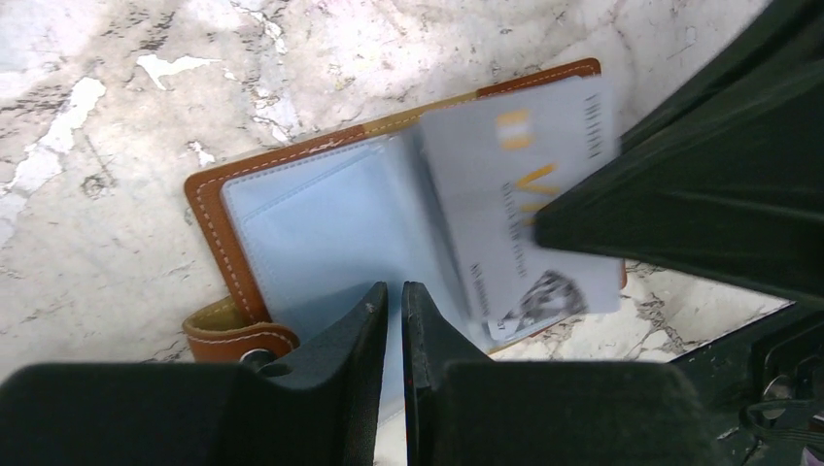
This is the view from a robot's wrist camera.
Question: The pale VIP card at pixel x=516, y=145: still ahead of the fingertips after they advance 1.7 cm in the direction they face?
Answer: yes

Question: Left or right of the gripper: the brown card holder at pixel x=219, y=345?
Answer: left

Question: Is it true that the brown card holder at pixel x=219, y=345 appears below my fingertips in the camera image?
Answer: yes

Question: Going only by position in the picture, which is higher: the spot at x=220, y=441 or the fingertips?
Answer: the fingertips

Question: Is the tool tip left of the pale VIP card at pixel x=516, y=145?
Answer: yes

